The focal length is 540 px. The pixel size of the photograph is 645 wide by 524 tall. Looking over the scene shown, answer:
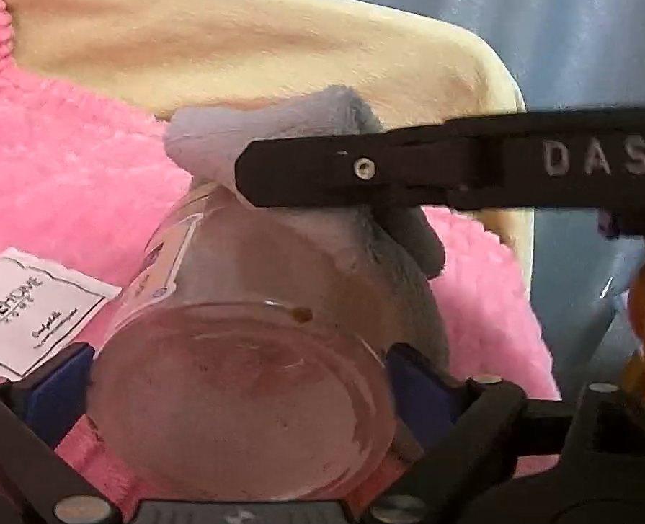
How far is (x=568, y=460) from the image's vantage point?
0.07m

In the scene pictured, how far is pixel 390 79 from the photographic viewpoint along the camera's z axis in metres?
0.46

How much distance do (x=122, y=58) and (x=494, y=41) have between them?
425 mm

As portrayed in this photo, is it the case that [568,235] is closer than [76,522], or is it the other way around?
[76,522]

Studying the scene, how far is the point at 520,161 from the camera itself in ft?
0.32

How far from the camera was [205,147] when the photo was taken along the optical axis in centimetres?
16.4

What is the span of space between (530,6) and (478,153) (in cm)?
57.5

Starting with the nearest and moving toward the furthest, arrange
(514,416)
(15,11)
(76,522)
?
(76,522) → (514,416) → (15,11)

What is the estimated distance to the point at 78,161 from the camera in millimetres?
357

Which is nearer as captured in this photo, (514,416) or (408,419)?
(514,416)

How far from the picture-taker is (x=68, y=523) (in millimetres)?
56

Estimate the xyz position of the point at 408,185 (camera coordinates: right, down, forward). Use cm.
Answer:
(2.1, -1.8, 12.7)

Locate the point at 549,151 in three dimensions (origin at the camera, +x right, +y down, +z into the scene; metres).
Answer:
(0.044, -0.020, 0.094)

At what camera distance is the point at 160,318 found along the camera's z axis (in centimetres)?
11.6

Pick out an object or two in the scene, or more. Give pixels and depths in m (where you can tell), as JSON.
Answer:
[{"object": "clear glass container", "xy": [243, 391]}, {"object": "grey cloth", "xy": [305, 117], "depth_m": 0.154}, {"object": "white label", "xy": [5, 319], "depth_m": 0.194}]

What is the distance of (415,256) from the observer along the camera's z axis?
176 mm

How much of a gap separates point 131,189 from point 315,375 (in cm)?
25.8

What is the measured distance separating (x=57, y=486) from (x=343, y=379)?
0.240ft
